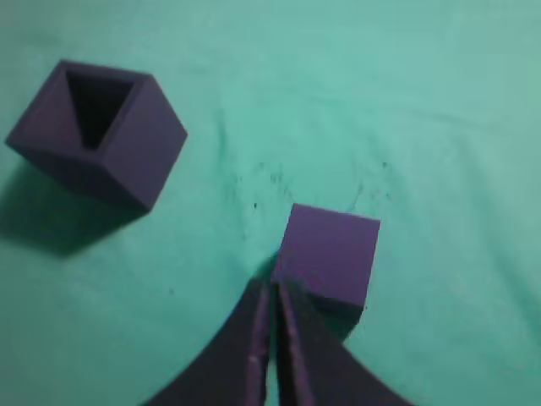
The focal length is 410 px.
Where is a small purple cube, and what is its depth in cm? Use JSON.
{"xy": [328, 253], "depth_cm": 24.3}
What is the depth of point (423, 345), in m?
0.264
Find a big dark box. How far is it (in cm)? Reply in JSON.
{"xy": [97, 131], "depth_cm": 34.7}
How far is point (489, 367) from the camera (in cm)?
25.3
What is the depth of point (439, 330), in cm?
26.7
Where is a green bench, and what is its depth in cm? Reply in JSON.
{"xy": [439, 101], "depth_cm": 34.6}
